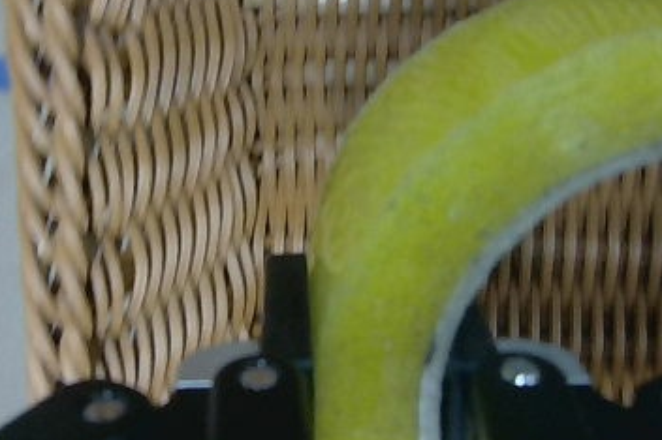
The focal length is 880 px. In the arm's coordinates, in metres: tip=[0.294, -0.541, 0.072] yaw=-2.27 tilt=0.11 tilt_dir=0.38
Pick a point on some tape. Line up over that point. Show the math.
Tape: at (565, 87)
Spot straight below the gripper: (366, 307)
Gap right in the image ≈ 0.028 m
Gap up in the image ≈ 0.046 m
Image right, in the arm's axes = (cos(yaw), sin(yaw)) = (cos(-2.27), sin(-2.27)) = (-0.644, -0.765)
Image up, in the arm's axes = (-sin(yaw), cos(yaw)) = (0.765, -0.644)
Move = gap right × image right + gap up × image up = 0.028 × (-0.644, -0.765) + 0.046 × (0.765, -0.644) = (0.017, -0.051) m
Goal = tip + move = (0.294, -0.541) + (0.017, -0.051) = (0.311, -0.592) m
Distance to move = √(0.017² + (-0.051)²) = 0.054 m
Lined up to begin with (within 0.02 m)? 0.054 ≥ 0.02, so no
